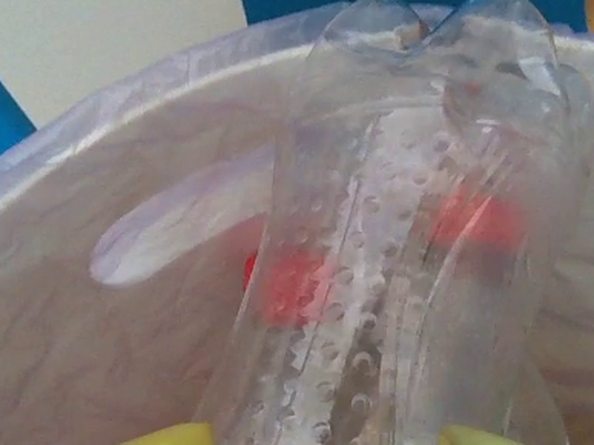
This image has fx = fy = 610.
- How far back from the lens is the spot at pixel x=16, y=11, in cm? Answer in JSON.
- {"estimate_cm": 26.0}
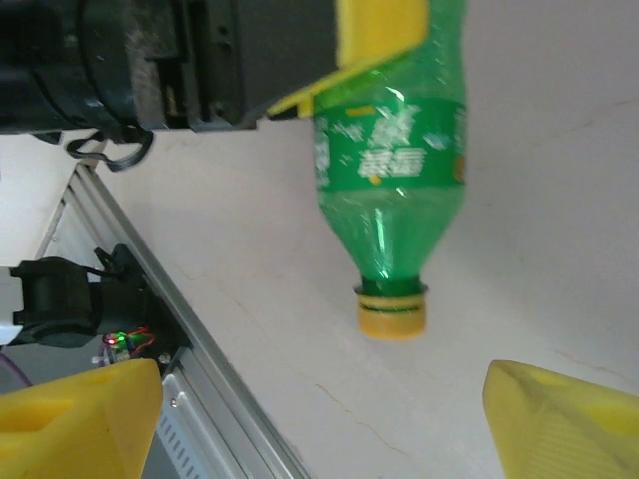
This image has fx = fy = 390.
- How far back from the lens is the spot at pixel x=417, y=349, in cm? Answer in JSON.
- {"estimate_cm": 30.0}
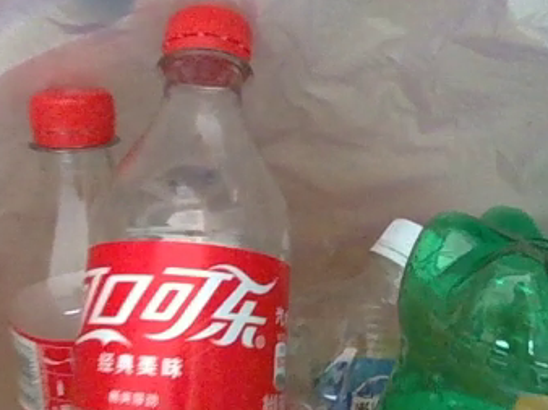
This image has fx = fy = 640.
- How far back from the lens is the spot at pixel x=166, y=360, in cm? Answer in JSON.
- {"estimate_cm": 16.2}
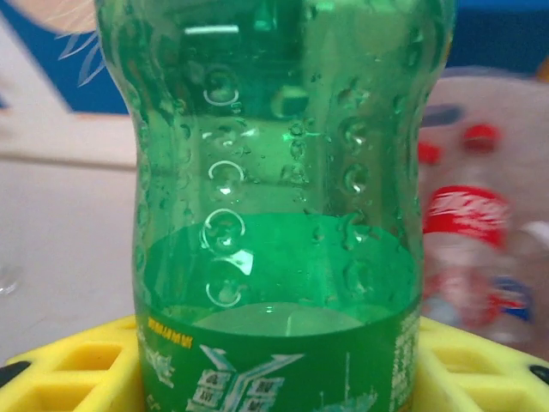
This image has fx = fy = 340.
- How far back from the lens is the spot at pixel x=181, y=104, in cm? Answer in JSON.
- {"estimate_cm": 6.4}
